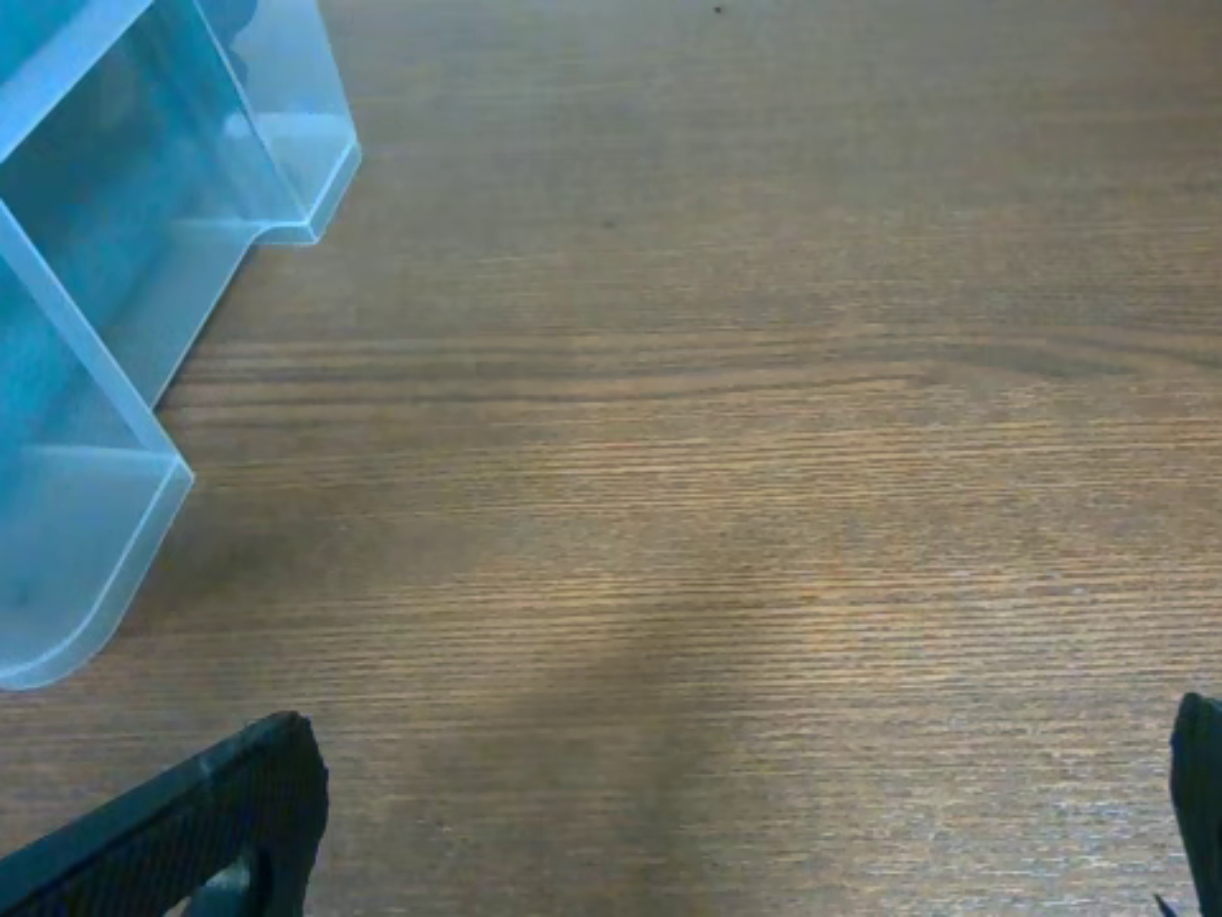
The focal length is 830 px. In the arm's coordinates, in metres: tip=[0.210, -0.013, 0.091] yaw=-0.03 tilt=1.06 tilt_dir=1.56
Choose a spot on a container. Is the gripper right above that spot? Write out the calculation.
Container: at (136, 141)
Spot straight below the gripper: (722, 897)
Error right in the image ≈ -0.180 m
Error up in the image ≈ 0.196 m
Image right, in the arm's axes = (cos(yaw), sin(yaw)) = (cos(-0.03), sin(-0.03)) = (1.000, -0.030)
Image up, in the arm's axes = (-sin(yaw), cos(yaw)) = (0.030, 1.000)
Move = error right × image right + error up × image up = -0.180 × (1.000, -0.030) + 0.196 × (0.030, 1.000) = (-0.174, 0.201) m
New position = tip + move = (0.210, -0.013) + (-0.174, 0.201) = (0.036, 0.188) m
Length of the move = √((-0.174)² + 0.201²) = 0.266 m
Lined up (within 0.02 m)? 0.266 ≥ 0.02, so no
